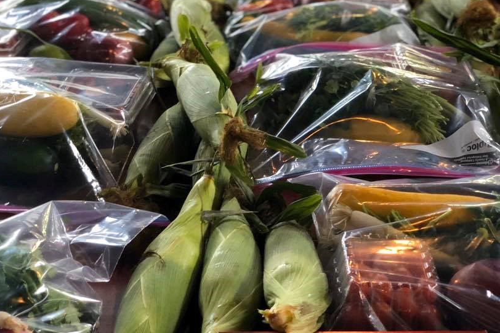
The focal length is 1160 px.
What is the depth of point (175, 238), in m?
1.473
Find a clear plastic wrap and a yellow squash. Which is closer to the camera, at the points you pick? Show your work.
Clear plastic wrap: pixel (53, 27), depth: about 189.3 cm
Yellow squash: pixel (406, 203), depth: about 150.5 cm
Comparison: 150.5 < 189.3
Closer to the camera: yellow squash
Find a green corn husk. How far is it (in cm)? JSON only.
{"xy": [201, 98], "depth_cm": 161.2}
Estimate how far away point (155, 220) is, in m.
1.520
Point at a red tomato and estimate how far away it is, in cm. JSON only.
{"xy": [61, 26], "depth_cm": 189.4}
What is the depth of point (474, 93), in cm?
169.3
